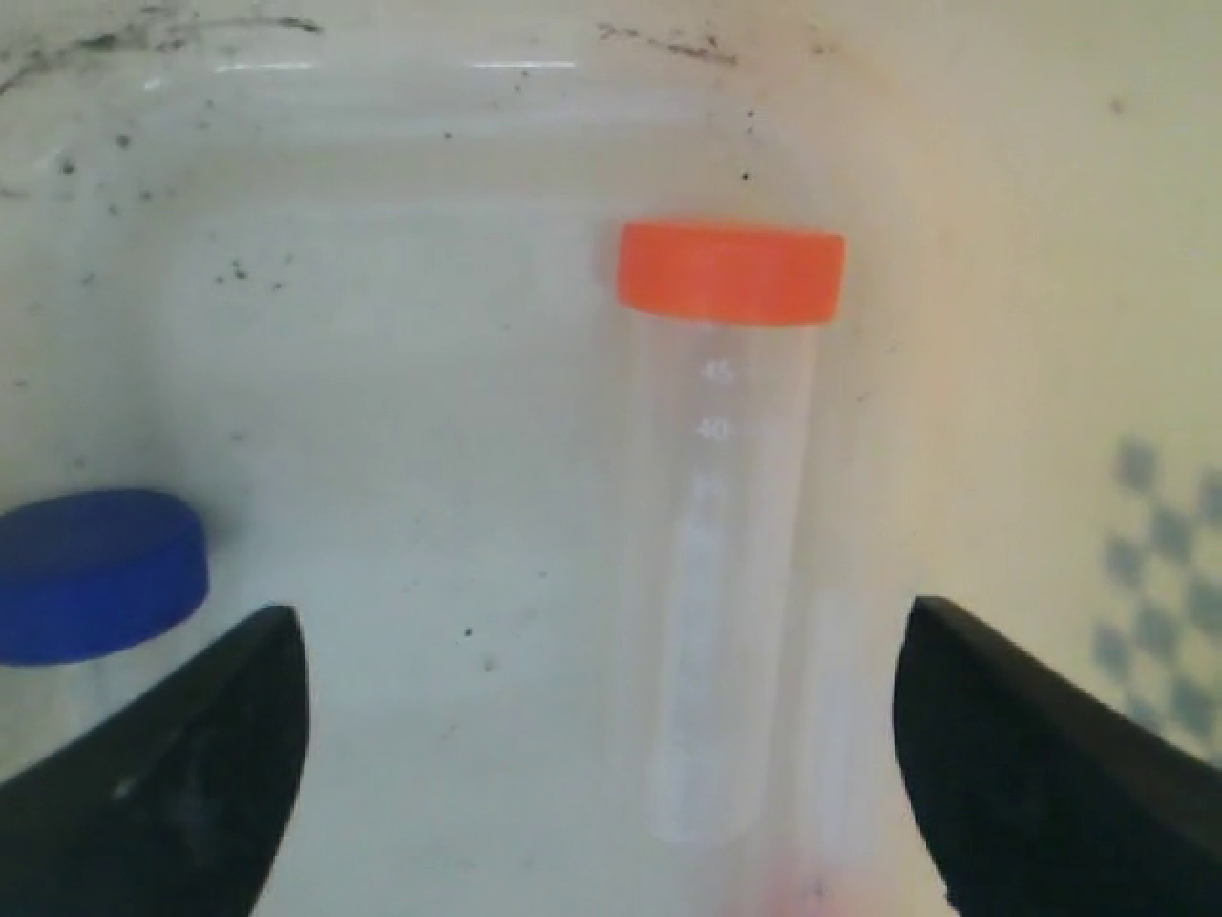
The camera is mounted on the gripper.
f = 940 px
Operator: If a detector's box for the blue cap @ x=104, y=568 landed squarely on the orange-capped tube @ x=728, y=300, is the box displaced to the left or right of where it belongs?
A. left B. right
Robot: B. right
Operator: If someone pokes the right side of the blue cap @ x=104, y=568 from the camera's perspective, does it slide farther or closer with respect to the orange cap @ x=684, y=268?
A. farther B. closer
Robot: A. farther
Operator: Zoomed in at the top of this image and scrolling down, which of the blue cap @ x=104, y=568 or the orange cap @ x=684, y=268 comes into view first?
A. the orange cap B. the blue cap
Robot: A. the orange cap
